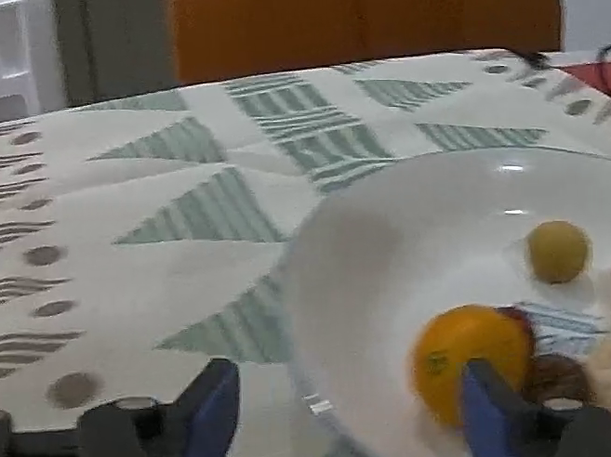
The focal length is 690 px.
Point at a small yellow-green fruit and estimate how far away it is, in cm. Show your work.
Position in the image: (557, 245)
Edge pixels: (555, 220), (563, 283)
Size in pixels = sqrt((563 - 555)^2 + (283 - 220)^2) = 64 px
True size ≈ 2.7 cm
Distance from the camera = focal length * true size / size in pixels = 690 * 2.7 / 64 = 29.1 cm
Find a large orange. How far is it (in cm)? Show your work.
Position in the image: (464, 333)
Edge pixels: (416, 392), (521, 323)
Size in pixels = sqrt((521 - 416)^2 + (392 - 323)^2) = 126 px
True size ≈ 4.0 cm
Distance from the camera = focal length * true size / size in pixels = 690 * 4.0 / 126 = 21.9 cm
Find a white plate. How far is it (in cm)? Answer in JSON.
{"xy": [423, 237], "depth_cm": 29.0}
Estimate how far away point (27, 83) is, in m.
1.48
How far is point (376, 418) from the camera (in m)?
0.20
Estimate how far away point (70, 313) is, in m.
0.26
